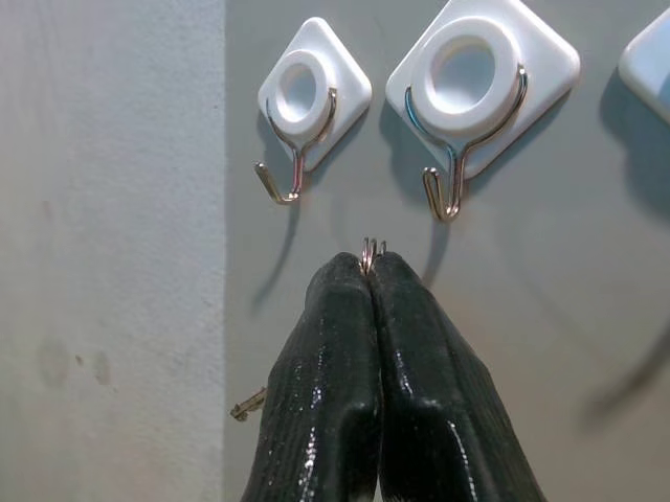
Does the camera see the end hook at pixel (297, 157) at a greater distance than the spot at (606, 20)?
yes

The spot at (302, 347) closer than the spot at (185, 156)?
yes

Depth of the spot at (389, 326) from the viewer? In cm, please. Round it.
7 cm

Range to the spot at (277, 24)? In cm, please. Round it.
16 cm

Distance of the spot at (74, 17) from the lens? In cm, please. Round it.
28 cm

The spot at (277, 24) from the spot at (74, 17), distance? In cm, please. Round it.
21 cm

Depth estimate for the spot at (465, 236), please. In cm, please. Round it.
12 cm

